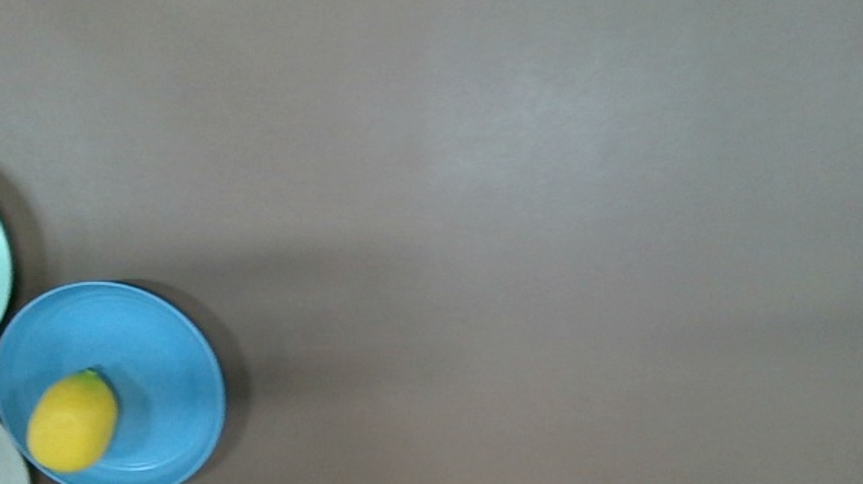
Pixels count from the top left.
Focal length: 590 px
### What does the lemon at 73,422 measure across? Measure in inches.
About 2.4 inches.

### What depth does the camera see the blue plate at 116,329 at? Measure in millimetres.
Estimated at 495 millimetres.

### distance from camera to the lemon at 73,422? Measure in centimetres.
That's 45.4 centimetres.

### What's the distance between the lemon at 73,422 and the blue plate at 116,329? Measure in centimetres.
They're about 8.5 centimetres apart.

